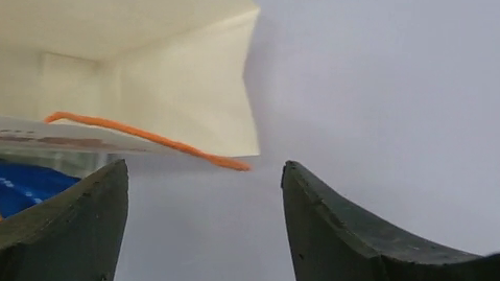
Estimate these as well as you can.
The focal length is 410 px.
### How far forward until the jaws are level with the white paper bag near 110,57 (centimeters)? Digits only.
26.8

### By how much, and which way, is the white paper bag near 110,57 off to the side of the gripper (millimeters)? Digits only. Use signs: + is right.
-120

